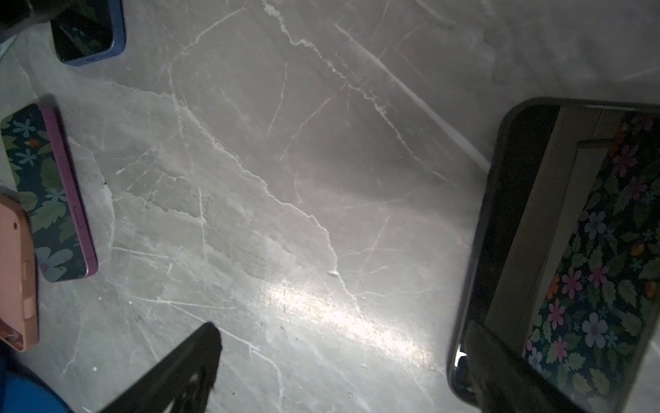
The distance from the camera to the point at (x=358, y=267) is 15.3 cm.
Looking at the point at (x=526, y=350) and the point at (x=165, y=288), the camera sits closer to the point at (x=526, y=350).
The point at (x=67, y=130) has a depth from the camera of 22.1 cm.
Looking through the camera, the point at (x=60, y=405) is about 28.3 cm away.
